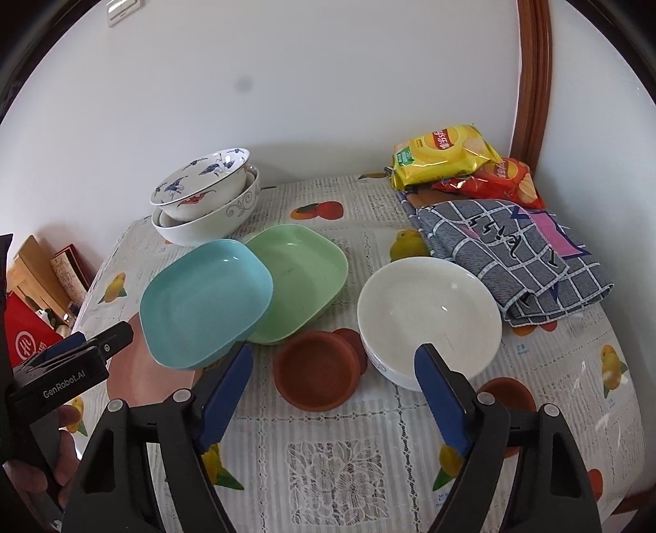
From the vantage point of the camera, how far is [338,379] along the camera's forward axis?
0.200 metres

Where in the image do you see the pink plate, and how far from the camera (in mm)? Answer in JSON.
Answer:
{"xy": [135, 369], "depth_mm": 221}

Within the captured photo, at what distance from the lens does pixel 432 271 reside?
8.87 inches

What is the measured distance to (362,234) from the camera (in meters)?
0.337

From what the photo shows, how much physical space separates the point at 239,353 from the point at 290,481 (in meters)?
0.150

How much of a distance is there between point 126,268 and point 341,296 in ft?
1.319

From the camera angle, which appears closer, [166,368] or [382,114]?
[166,368]

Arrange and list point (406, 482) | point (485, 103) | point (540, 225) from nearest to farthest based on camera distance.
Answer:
point (406, 482), point (540, 225), point (485, 103)

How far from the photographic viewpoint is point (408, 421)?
0.608 feet

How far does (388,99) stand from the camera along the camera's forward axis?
1.233 ft

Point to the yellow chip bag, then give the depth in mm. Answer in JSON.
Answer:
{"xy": [445, 158], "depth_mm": 330}

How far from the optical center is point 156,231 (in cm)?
41.6

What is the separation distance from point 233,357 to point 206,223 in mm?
269

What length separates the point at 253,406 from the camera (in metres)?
0.205

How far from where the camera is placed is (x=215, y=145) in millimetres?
400

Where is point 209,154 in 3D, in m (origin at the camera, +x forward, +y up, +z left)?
(0.410, 0.246, 0.244)

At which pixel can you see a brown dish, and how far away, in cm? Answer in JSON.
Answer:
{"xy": [509, 390], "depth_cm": 16.4}

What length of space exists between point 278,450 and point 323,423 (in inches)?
1.86

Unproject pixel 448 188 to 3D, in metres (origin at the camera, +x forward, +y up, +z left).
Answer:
(0.377, 0.154, -0.196)
